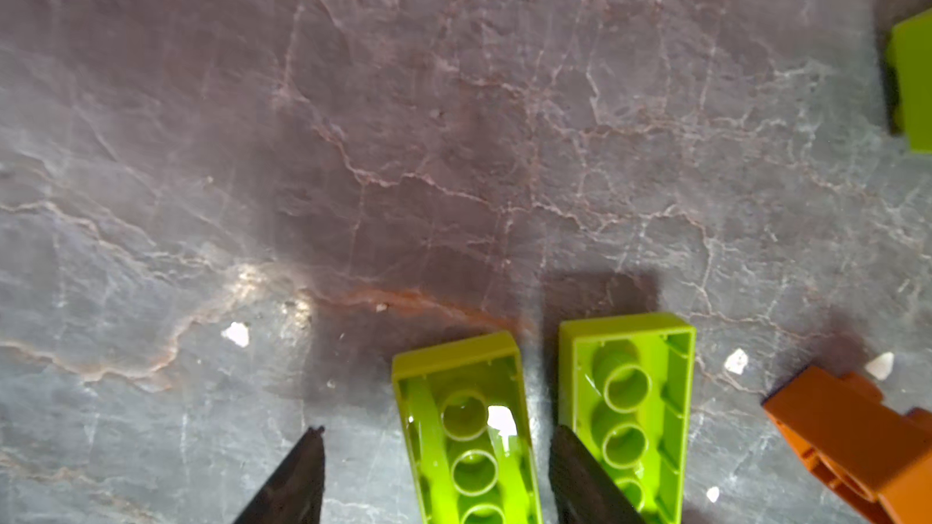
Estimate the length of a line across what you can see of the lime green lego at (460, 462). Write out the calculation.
Physical size ≈ 3.2 cm
Edges: (413, 473), (532, 448)
Size in the image = √((532 − 413)² + (473 − 448)²) = 122 px
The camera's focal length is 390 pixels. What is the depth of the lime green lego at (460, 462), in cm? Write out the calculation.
Distance = focal length × physical size / size in the image = 390 × 3.2 / 122 = 10.2 cm
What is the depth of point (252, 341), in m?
0.104
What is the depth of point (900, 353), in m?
0.121
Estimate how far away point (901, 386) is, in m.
0.124
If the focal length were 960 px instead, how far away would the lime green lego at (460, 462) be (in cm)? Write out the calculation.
Distance = focal length × physical size / size in the image = 960 × 3.2 / 122 = 25.2 cm
